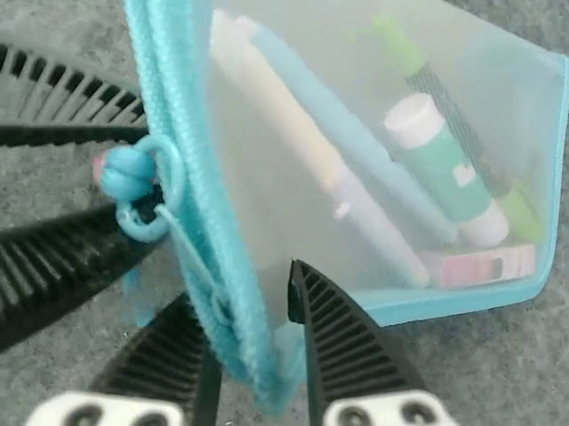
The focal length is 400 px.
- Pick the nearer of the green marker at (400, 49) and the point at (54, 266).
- the point at (54, 266)
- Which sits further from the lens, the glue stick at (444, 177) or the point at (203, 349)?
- the glue stick at (444, 177)
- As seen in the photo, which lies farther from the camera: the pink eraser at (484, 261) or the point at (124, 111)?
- the pink eraser at (484, 261)
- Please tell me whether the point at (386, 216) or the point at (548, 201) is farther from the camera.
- the point at (548, 201)
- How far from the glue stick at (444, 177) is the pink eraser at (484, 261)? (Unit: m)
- 0.04 m
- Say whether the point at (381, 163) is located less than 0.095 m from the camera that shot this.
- nope
